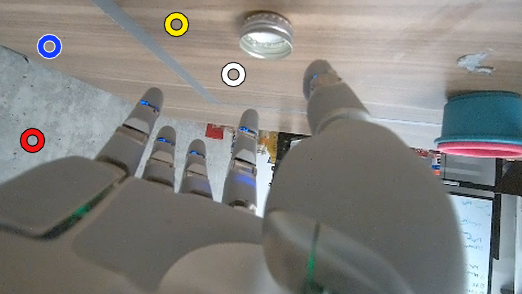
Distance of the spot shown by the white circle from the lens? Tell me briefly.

About 0.279 m.

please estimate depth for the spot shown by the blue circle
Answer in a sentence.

It's 0.263 m away.

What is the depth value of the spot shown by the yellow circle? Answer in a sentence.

The depth is 0.187 m.

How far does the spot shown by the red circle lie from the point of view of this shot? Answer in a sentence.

The depth is 0.339 m.

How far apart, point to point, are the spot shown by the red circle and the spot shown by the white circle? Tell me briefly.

roughly 0.318 m

